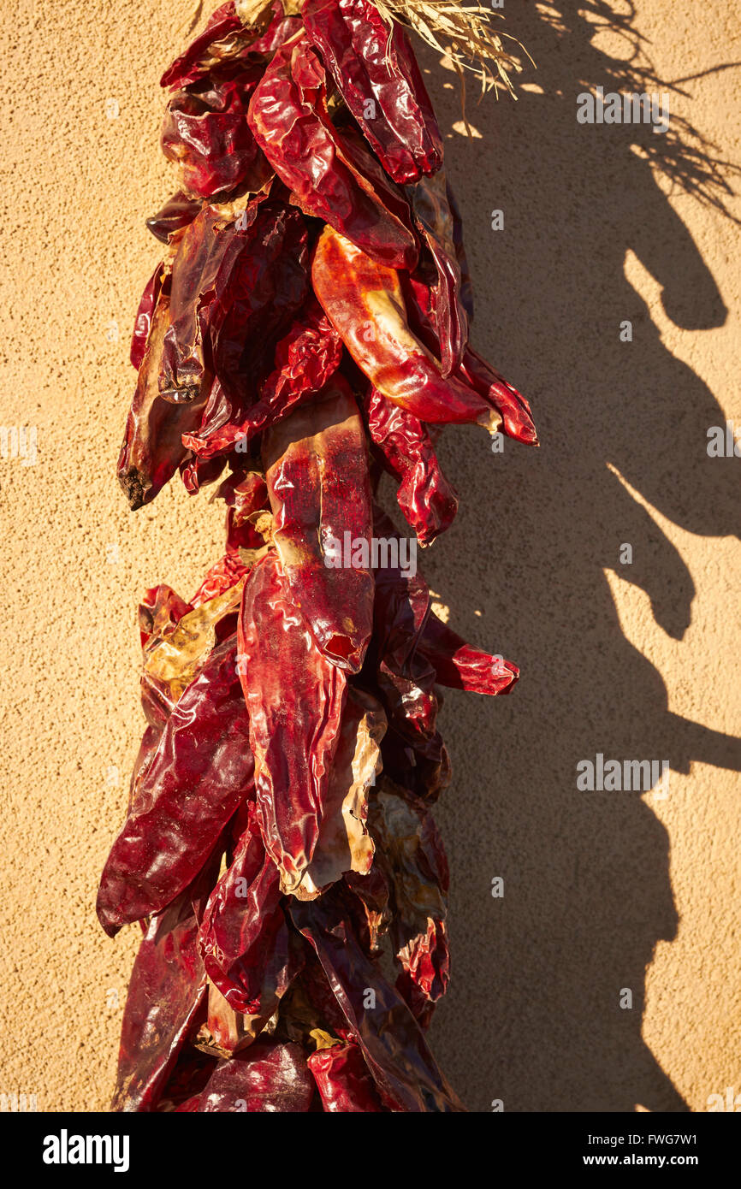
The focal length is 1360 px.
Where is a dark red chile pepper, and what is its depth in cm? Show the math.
Position in the image: (288, 718)
Opposite edges: (271, 549), (298, 887)
Size in the image = √((298 − 271)² + (887 − 549)²) = 339 px
True size ≈ 14.1 cm
Depth = focal length × true size / size in the image = 1360 × 14.1 / 339 = 56.6 cm
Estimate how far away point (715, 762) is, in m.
0.711
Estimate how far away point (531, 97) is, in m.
0.688
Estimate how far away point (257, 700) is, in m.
0.566
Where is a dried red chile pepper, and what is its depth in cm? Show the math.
Position in the image: (326, 158)
Opposite edges: (267, 70), (400, 265)
Size in the image = √((400 − 267)² + (265 − 70)²) = 236 px
True size ≈ 9.7 cm
Depth = focal length × true size / size in the image = 1360 × 9.7 / 236 = 55.9 cm
